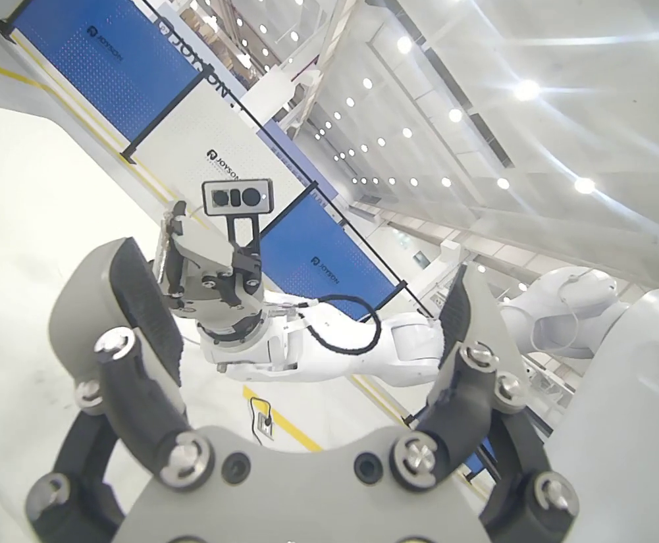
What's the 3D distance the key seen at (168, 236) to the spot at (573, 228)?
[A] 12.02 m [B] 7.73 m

[B]

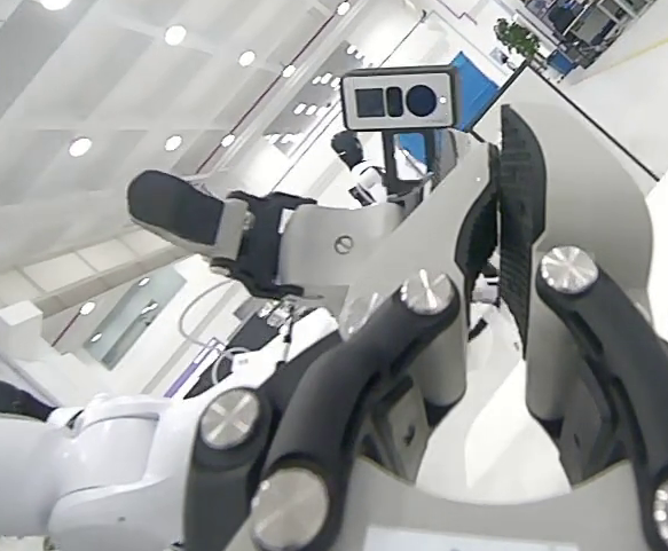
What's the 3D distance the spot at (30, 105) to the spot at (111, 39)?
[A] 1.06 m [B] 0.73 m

[B]

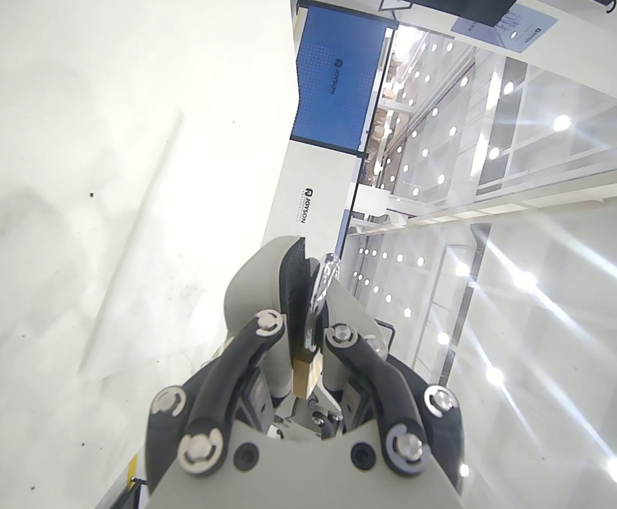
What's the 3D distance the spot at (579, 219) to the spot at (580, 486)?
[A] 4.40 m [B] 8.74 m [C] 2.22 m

[A]

